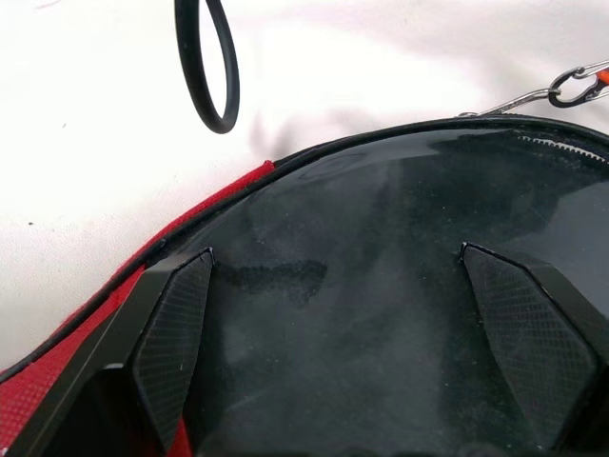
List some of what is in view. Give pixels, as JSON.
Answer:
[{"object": "small metal clip", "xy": [571, 86]}]

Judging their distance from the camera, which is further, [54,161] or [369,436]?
[54,161]

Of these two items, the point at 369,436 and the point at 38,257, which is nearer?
the point at 369,436

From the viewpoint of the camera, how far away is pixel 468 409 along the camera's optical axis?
0.083m

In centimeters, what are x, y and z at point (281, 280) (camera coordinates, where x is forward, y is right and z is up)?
(10.0, -0.5, -1.4)

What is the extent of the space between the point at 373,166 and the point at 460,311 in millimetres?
48

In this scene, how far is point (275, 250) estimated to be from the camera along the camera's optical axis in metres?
0.104

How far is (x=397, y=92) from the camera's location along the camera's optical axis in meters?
0.150

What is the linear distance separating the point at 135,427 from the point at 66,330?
5.5cm

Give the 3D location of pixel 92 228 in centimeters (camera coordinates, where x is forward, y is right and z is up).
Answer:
(12.8, -7.1, 0.0)

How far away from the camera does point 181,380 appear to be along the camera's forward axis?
0.244 ft

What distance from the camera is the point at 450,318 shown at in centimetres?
9.3

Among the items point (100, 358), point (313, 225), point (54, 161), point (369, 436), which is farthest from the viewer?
point (54, 161)

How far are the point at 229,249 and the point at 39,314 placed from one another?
0.204 feet

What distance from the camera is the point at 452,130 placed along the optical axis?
11.8 centimetres

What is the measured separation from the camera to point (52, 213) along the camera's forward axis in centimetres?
13.3

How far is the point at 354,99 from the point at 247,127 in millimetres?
44

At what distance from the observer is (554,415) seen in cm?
6.6
